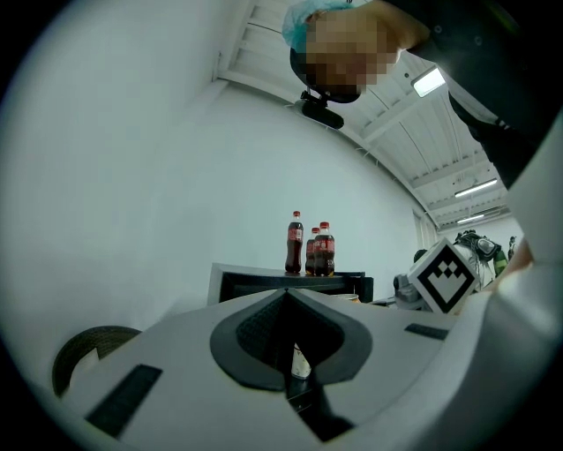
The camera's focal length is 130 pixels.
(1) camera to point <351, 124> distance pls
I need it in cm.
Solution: Looks like 140.7 cm.
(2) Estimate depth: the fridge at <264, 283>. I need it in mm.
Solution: Roughly 221 mm.
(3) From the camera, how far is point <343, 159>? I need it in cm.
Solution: Roughly 138.8 cm from the viewpoint.
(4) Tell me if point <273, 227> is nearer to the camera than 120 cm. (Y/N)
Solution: Y
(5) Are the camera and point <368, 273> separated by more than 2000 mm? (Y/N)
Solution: N
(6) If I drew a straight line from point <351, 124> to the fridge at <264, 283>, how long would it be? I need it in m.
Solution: Straight line: 2.125 m.
